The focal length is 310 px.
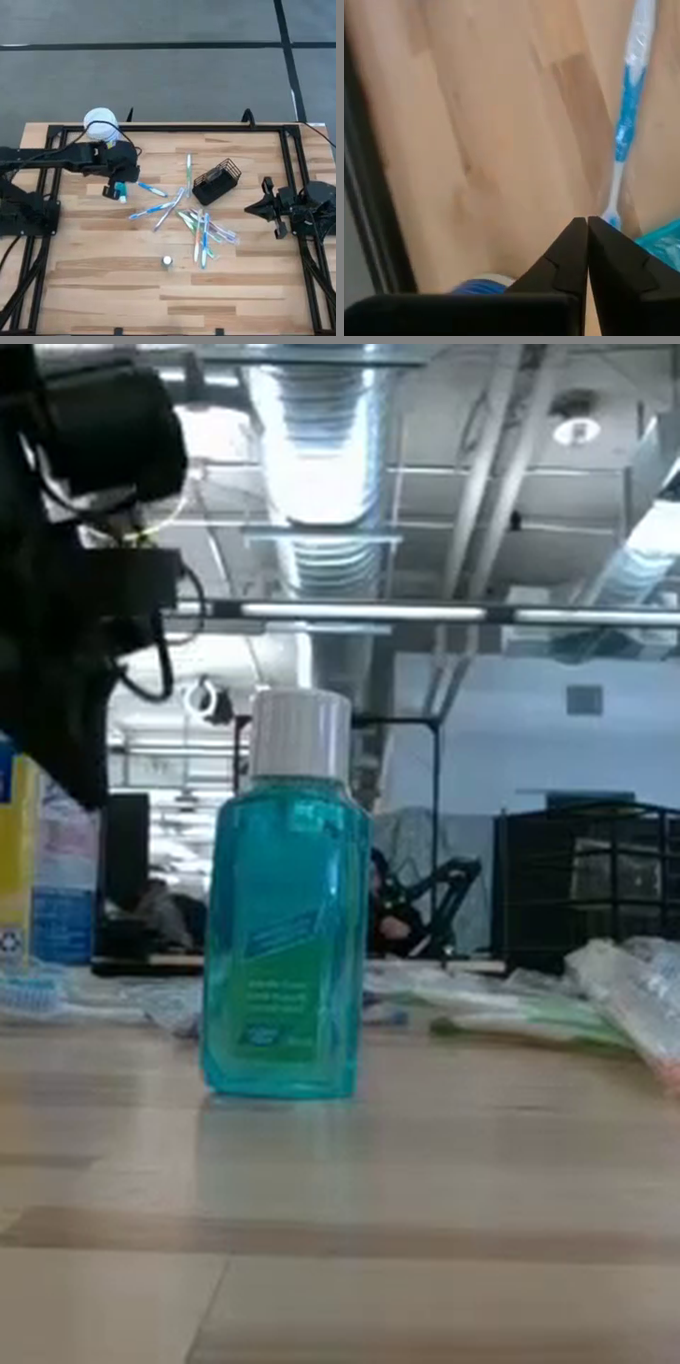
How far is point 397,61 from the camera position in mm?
300

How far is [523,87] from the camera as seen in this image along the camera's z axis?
0.765 feet

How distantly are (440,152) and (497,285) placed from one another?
0.408ft

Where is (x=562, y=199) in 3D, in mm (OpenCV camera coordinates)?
(38, 23, 225)

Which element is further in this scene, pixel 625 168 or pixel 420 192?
pixel 420 192

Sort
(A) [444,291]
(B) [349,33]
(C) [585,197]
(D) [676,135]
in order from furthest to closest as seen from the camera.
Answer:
(B) [349,33] > (A) [444,291] > (C) [585,197] > (D) [676,135]

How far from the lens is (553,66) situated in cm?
21.9

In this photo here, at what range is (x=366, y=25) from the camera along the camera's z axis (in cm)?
31.7

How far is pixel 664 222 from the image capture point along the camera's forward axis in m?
0.187

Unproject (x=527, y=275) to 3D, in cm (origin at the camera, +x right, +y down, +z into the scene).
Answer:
(0.3, 2.3, 6.5)

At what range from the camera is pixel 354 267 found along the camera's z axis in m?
0.363

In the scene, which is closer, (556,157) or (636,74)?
(636,74)

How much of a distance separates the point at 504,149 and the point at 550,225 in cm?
6.9

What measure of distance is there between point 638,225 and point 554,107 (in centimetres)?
10.2

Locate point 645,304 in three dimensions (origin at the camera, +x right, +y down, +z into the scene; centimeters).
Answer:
(2.4, 2.4, 5.1)

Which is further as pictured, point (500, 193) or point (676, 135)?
point (500, 193)

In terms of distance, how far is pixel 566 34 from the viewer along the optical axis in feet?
0.692

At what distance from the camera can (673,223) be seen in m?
0.179

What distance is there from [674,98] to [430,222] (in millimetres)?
234

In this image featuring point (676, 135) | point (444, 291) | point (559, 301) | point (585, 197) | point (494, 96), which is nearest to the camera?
point (559, 301)

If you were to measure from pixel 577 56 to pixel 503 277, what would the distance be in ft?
0.588

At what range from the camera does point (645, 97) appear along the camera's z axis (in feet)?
0.611

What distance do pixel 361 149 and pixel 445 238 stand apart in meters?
0.118
